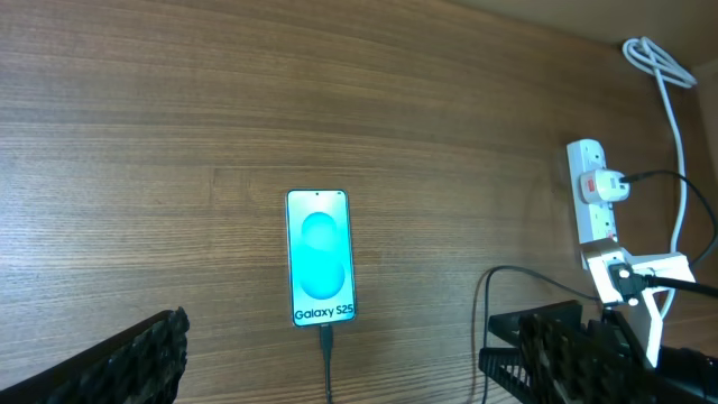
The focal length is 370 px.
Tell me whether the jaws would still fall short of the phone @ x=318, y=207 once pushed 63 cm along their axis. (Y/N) N
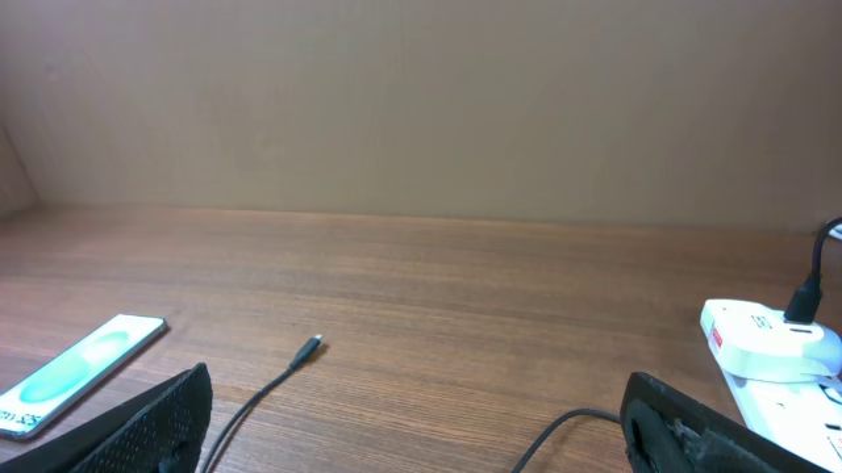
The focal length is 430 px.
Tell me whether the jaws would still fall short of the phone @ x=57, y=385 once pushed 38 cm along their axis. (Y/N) N
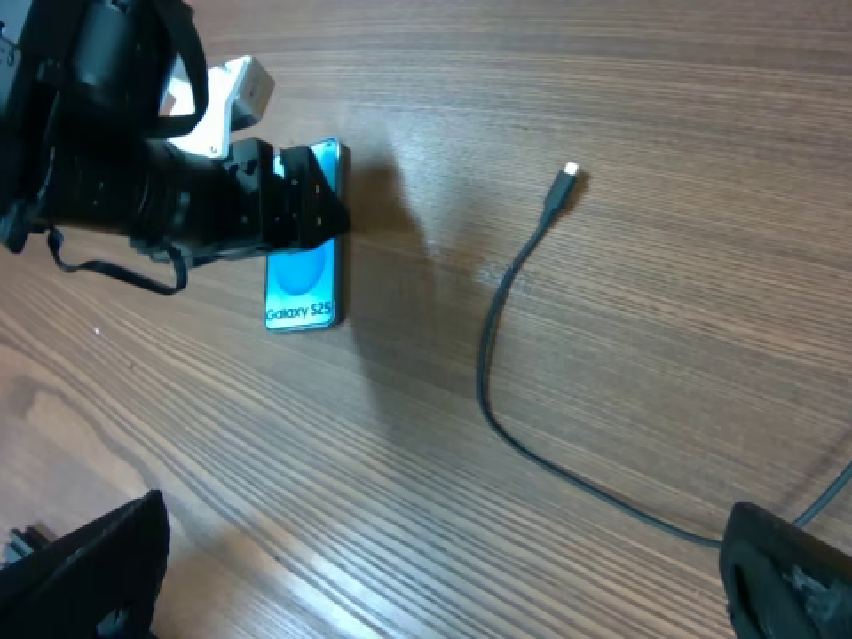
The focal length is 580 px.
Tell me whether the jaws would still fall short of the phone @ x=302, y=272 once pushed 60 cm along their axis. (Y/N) N
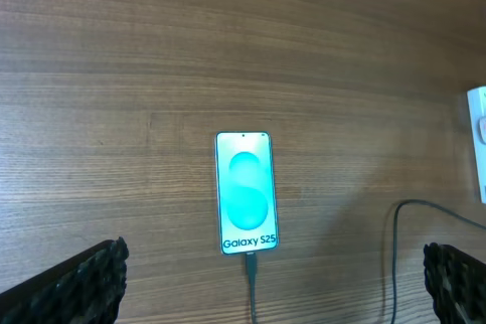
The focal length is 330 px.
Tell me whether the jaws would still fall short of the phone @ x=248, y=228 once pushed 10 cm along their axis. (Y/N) Y
